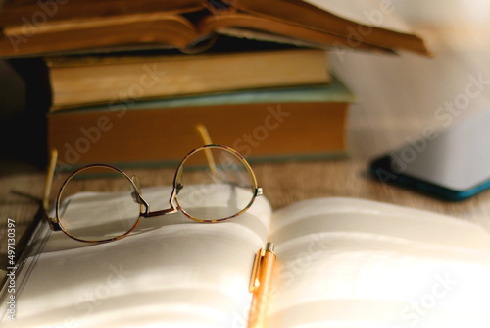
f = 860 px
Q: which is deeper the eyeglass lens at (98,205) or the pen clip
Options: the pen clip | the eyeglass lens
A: the eyeglass lens
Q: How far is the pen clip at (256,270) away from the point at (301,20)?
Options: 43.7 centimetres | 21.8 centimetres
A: 21.8 centimetres
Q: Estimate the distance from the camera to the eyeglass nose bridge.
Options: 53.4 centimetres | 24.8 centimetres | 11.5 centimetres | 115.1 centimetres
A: 53.4 centimetres
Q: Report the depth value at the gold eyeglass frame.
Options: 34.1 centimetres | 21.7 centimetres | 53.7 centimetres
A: 53.7 centimetres
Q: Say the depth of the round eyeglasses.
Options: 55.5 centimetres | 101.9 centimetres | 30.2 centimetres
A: 55.5 centimetres
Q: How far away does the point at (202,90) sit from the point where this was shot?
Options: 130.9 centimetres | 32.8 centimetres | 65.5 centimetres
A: 65.5 centimetres
